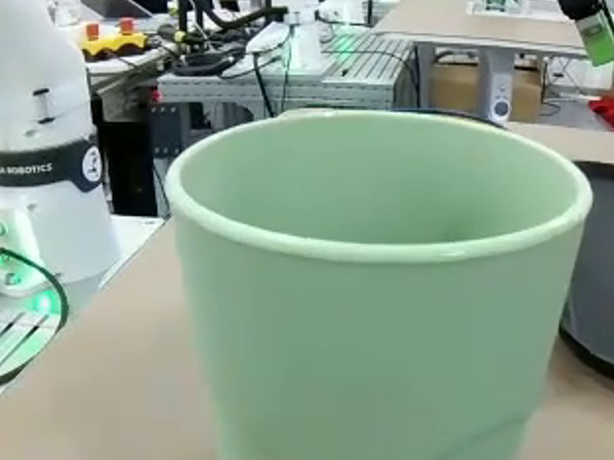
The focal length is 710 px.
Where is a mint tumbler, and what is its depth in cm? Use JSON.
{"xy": [380, 260], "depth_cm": 10.9}
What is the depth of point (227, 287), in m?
0.123
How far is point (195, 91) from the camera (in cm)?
170.5
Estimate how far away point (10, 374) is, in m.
0.572
